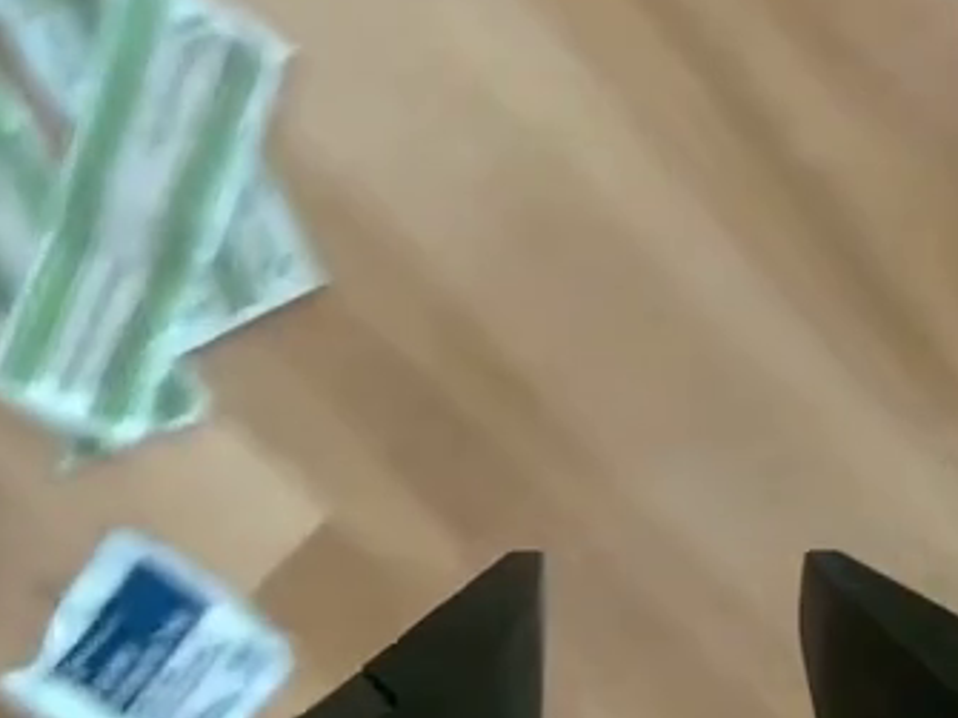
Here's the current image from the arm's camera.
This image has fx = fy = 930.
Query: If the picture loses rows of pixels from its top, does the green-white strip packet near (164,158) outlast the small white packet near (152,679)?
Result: No.
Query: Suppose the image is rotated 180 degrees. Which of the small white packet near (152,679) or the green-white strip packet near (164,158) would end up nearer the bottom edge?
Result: The green-white strip packet.
